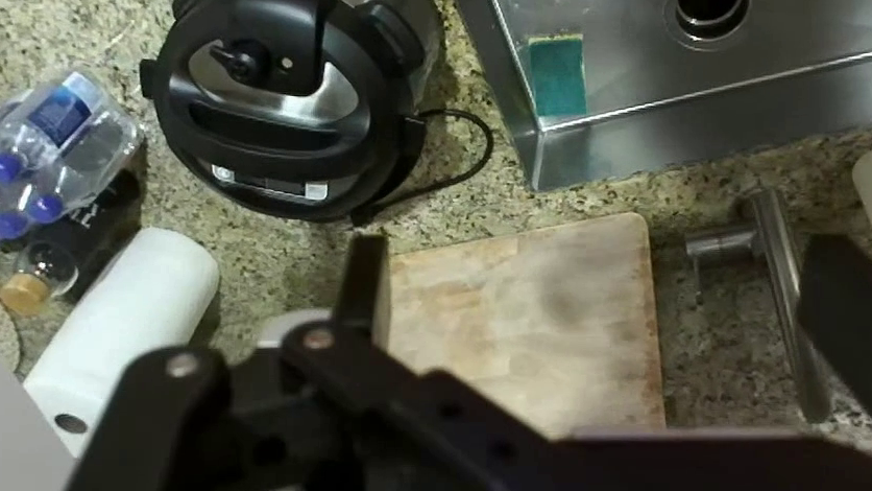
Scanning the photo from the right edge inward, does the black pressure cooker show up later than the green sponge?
yes

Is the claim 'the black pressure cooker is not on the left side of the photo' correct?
no

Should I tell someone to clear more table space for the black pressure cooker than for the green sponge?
yes

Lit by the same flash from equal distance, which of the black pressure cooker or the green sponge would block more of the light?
the black pressure cooker

